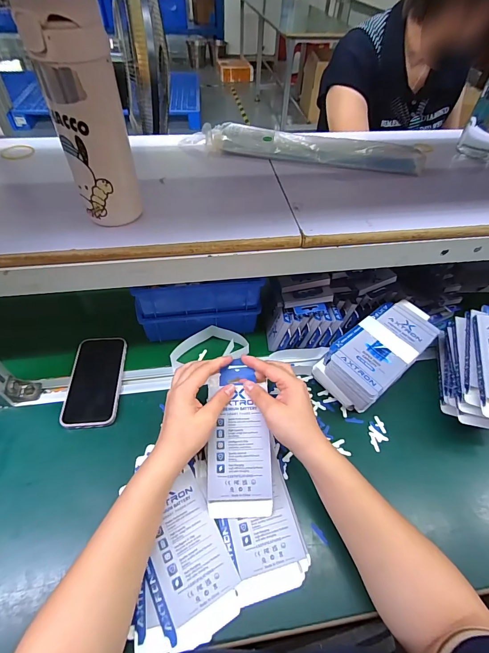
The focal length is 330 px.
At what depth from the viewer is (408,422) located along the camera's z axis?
0.49 metres

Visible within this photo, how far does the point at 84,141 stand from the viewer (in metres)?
0.31

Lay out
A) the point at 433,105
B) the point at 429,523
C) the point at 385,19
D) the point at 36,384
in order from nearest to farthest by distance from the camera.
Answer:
1. the point at 429,523
2. the point at 36,384
3. the point at 385,19
4. the point at 433,105

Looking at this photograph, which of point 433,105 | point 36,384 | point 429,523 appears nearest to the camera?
point 429,523

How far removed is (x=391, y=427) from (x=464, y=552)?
15.7 centimetres

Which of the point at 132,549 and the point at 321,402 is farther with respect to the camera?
the point at 321,402

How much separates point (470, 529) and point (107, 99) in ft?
2.01

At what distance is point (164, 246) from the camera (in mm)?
365

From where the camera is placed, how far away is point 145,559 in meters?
0.35

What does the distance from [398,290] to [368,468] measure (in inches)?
11.44

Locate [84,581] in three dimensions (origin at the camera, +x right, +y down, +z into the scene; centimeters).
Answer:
(-14.6, 23.3, 30.5)

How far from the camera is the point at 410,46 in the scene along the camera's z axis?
2.528 ft

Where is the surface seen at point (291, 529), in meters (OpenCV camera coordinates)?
(0.056, 0.241, 0.396)

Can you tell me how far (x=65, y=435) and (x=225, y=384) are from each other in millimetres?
235

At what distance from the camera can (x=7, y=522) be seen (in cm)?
39.3

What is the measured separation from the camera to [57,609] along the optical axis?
0.29 metres

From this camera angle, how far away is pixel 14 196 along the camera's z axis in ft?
1.82

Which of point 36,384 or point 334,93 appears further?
point 334,93

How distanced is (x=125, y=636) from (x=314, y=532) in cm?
22.1

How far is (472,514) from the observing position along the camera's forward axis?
0.42 m

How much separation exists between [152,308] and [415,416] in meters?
0.43

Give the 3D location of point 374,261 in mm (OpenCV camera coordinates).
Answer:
(177, -89, 455)

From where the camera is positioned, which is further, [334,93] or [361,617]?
[334,93]
